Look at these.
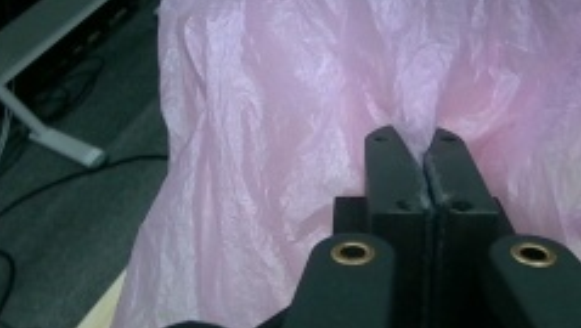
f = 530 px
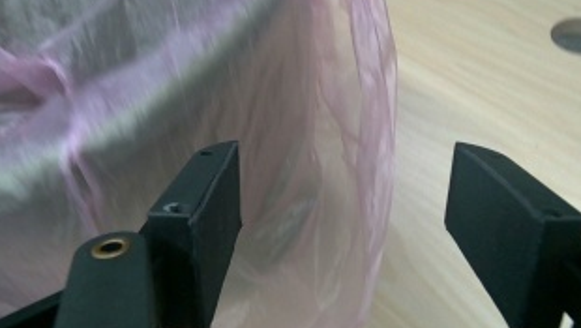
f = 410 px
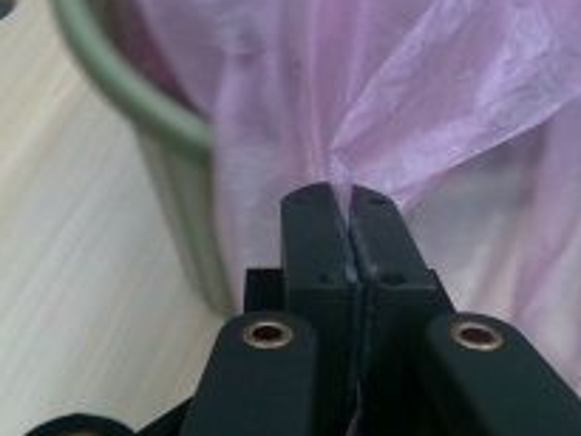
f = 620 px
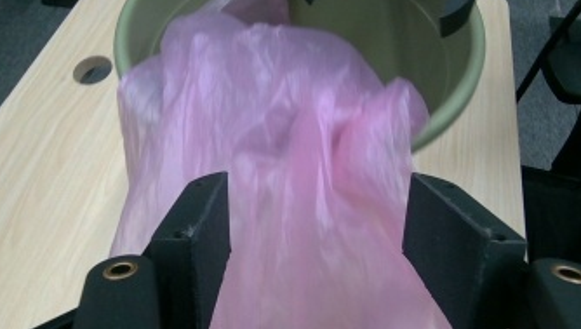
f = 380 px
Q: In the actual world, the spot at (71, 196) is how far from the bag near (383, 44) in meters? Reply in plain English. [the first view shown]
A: About 1.92 m, straight-line.
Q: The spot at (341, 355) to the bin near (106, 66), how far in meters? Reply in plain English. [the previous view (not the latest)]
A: It comes to 0.12 m.
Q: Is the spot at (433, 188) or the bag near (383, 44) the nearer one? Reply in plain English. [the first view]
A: That would be the spot at (433, 188).
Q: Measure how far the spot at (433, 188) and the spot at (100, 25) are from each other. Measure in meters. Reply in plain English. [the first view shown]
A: I'd say 2.73 m.
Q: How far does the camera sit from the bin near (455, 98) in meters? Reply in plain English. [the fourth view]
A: Somewhere near 0.20 m.
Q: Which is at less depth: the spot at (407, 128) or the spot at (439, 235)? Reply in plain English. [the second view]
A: The spot at (439, 235) is closer.
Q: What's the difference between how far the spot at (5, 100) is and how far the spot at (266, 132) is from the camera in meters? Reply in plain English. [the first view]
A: It's 1.87 m farther away.
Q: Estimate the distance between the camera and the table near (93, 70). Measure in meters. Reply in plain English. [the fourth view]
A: It's roughly 0.50 m from the lens.
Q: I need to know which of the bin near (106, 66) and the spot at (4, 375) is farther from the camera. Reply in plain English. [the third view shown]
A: The more distant is the spot at (4, 375).
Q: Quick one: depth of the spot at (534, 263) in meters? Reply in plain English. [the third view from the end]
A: Maybe 0.07 m.
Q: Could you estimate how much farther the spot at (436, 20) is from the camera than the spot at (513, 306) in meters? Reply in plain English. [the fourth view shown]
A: By about 0.19 m.
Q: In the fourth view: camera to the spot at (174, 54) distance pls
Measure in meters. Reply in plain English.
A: 0.21 m, roughly.
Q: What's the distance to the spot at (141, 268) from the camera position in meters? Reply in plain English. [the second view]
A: 0.06 m, roughly.
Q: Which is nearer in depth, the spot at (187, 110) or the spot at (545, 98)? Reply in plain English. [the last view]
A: That's the spot at (187, 110).
